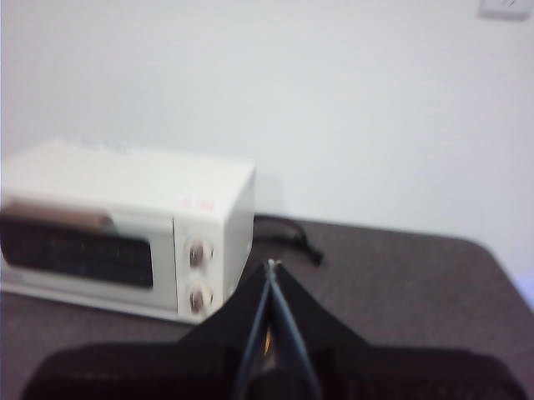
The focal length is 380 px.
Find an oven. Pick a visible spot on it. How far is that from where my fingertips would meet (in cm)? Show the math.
Where the fingertips would meet: at (273, 271), depth ~ 13.4 cm
Oven: at (126, 229), depth ~ 47.8 cm
Forward = object depth - fingertip depth = 47.8 - 13.4 = 34.4 cm
Right of the fingertips ~ -18.7 cm
Down from the fingertips ~ 1.3 cm
Distance = sqrt(forward**2 + right**2 + down**2) = sqrt(34.4**2 + (-18.7)**2 + 1.3**2) = 39.2 cm
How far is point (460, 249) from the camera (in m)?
0.81
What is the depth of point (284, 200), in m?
0.88
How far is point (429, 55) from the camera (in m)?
0.71
